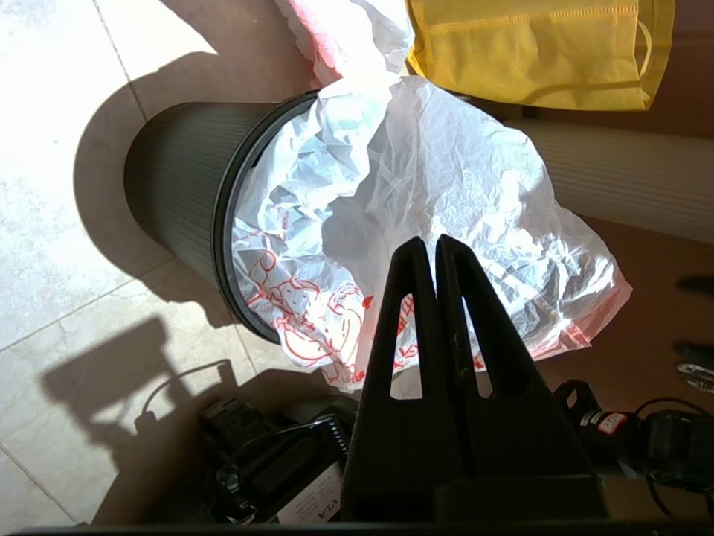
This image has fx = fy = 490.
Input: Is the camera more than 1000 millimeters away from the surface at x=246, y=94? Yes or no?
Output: No.
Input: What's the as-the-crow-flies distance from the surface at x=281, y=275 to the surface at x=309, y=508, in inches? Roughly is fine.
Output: 13 inches.
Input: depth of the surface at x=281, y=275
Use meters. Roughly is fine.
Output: 0.44 meters.
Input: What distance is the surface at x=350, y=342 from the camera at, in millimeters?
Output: 445 millimeters.
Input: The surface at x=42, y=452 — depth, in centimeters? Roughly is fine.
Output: 62 centimeters.
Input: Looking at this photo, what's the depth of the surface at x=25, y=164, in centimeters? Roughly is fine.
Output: 53 centimeters.
